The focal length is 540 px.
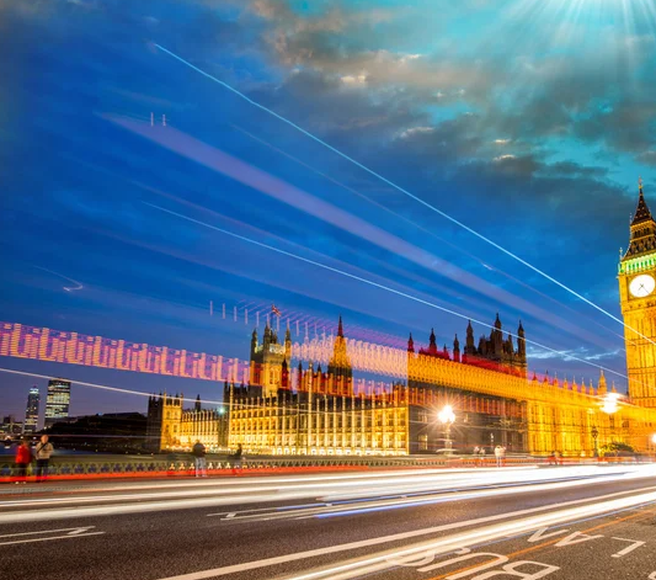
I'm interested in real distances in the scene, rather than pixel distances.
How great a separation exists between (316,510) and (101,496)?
7171 millimetres

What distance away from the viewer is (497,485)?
2288cm

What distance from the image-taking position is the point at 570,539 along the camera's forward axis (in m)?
10.2

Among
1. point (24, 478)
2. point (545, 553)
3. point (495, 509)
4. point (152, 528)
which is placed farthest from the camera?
point (24, 478)

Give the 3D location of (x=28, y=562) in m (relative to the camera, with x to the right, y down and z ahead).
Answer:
(-4.43, 4.05, 8.17)

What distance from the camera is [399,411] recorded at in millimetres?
79048

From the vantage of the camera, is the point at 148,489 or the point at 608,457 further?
the point at 608,457

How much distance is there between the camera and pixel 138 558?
842 cm

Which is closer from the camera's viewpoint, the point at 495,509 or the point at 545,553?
the point at 545,553

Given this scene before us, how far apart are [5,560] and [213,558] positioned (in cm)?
305

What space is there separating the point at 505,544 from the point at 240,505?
26.3 ft

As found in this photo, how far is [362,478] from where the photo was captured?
84.2 feet

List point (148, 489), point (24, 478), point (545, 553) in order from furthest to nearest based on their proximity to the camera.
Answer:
point (24, 478) → point (148, 489) → point (545, 553)

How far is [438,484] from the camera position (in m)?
23.6

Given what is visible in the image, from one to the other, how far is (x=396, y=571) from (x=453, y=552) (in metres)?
1.73

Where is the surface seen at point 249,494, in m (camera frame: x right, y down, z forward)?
(-2.62, 6.85, 18.19)

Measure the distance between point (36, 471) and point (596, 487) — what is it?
78.8ft

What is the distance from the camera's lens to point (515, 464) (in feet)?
154

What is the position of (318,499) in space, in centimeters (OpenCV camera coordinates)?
(-30, 661, 1706)

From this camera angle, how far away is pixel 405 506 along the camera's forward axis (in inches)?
598

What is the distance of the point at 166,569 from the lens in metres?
7.72

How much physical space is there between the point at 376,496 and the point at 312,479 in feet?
22.6

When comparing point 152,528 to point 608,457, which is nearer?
point 152,528
